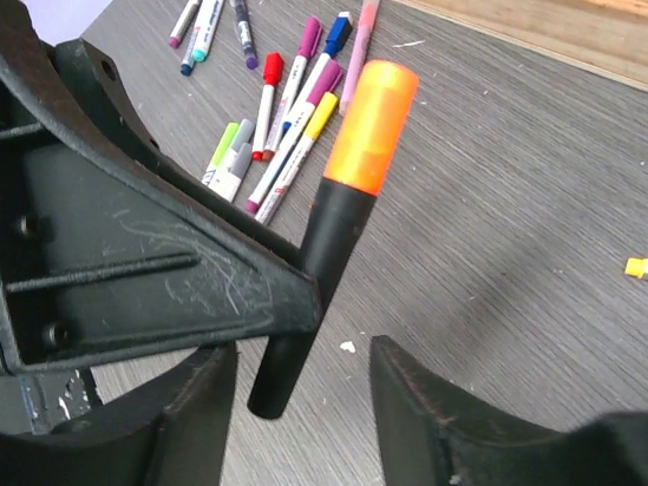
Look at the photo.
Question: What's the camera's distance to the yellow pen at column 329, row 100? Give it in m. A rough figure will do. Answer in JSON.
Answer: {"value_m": 0.36}

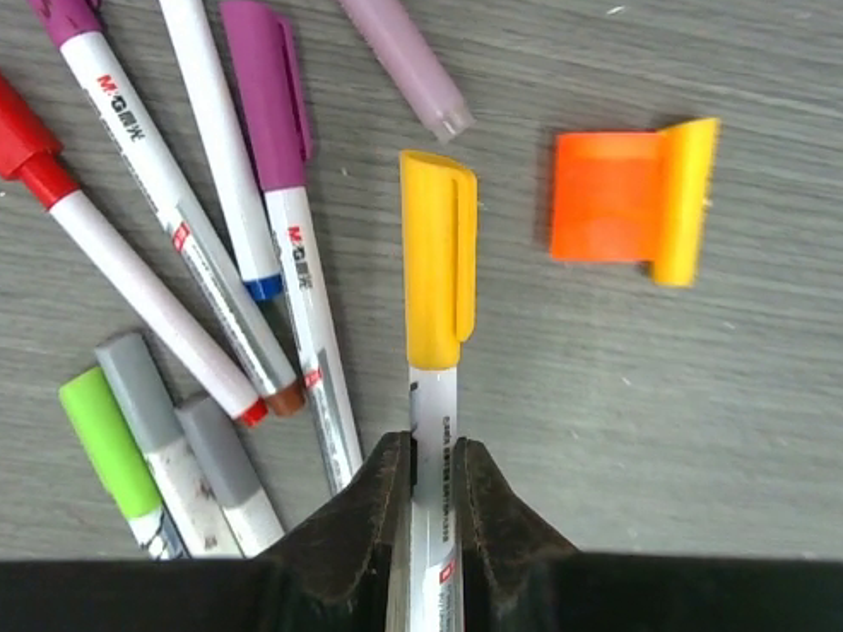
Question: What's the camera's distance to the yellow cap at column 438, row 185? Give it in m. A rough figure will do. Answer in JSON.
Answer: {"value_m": 0.12}

